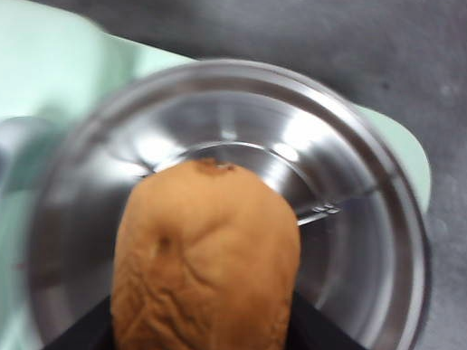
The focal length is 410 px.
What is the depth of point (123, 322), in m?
0.086
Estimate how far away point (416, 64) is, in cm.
26.9
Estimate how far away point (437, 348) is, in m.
0.271
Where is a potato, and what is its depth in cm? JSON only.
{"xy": [205, 280], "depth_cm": 7.8}
